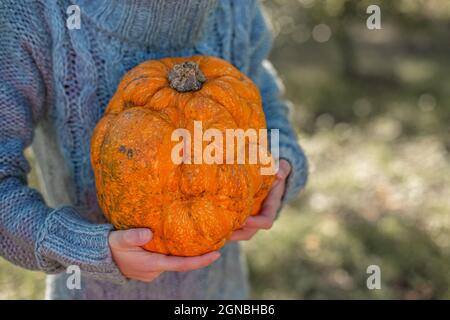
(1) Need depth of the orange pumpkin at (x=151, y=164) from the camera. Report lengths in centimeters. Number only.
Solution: 101.0
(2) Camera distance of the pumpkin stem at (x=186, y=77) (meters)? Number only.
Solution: 1.058
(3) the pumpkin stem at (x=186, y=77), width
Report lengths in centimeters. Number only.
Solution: 4.2
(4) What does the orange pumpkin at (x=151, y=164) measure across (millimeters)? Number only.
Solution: 209
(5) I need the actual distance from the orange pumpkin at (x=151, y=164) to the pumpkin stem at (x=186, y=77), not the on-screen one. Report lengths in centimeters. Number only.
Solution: 11.8
